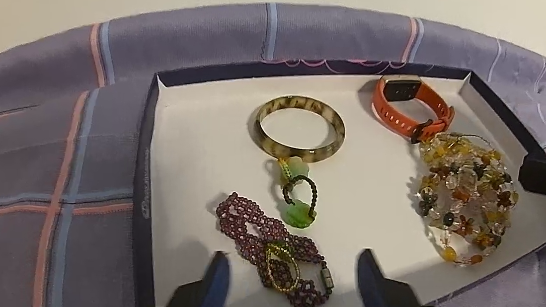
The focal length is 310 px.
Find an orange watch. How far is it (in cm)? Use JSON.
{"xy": [393, 87], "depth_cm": 23.4}
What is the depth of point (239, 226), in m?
0.15
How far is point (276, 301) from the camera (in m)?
0.14
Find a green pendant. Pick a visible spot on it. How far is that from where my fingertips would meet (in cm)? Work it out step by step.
Where the fingertips would meet: pixel (291, 260), depth: about 13.1 cm
Green pendant: pixel (294, 214), depth: about 15.9 cm
Forward = object depth - fingertip depth = 15.9 - 13.1 = 2.8 cm
Right of the fingertips: about 0.1 cm
Down from the fingertips: about -1.7 cm
Distance = sqrt(forward^2 + right^2 + down^2) = sqrt(2.8^2 + 0.1^2 + (-1.7)^2) = 3.3 cm
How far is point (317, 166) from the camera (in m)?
0.19
